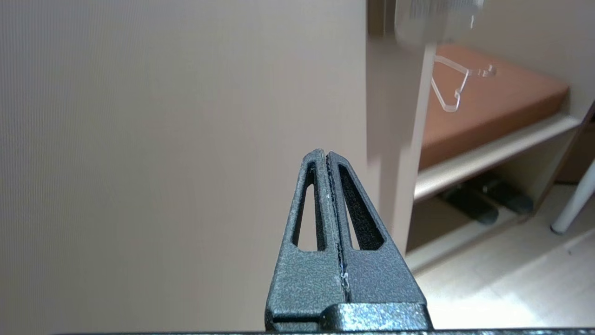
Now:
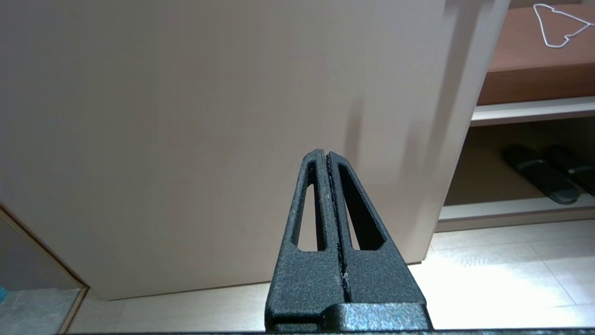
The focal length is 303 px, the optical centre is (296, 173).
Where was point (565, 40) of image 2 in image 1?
[457, 99]
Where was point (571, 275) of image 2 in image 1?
[514, 293]
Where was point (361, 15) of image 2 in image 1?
[285, 196]
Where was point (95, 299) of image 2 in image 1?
out of view
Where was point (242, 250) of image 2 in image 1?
out of view
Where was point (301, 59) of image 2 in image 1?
[230, 252]
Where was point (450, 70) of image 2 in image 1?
[384, 200]
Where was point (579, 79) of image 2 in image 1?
[479, 137]
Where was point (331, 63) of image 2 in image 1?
[264, 242]
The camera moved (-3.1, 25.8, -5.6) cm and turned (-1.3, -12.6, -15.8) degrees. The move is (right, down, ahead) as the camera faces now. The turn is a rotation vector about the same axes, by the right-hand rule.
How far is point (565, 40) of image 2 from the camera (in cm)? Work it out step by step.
Same point in image 1: (457, 99)
Lens distortion: small
Without the rotation = (457, 99) rotated by (1.3, 12.6, 15.8) degrees = (575, 144)
Disparity in y = 144 - 40 = 104 px
Pixels from centre = 144 - 173 = -29 px
Depth = (focal length * move down - pixels from centre * move ahead) / disparity = (303 * 25.8 - (-29) * (-5.6)) / 104 = (7817.4 - 162.4) / 104 = 7655 / 104 = 73.6 cm
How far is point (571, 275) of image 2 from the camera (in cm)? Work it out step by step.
Same point in image 1: (514, 293)
Lens distortion: small
Without the rotation = (514, 293) rotated by (1.3, 12.6, 15.8) degrees = (579, 383)
Disparity in y = 383 - 275 = 108 px
Pixels from centre = 383 - 173 = 210 px
Depth = (focal length * move down - pixels from centre * move ahead) / disparity = (303 * 25.8 - 210 * (-5.6)) / 108 = (7817.4 - (-1176)) / 108 = 8993.4 / 108 = 83.3 cm
